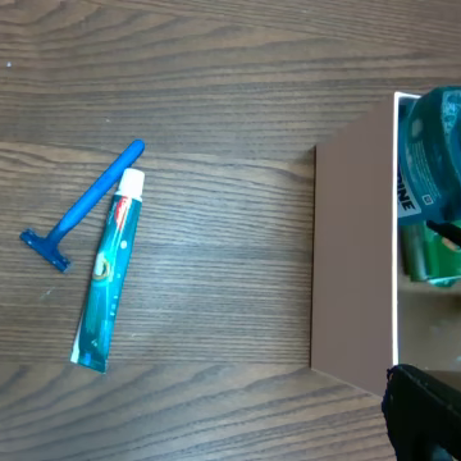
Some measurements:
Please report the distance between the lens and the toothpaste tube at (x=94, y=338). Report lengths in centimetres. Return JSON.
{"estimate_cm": 28.5}
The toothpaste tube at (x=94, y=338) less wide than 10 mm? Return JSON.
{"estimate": false}
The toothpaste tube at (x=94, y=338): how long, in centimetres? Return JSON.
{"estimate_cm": 14.2}
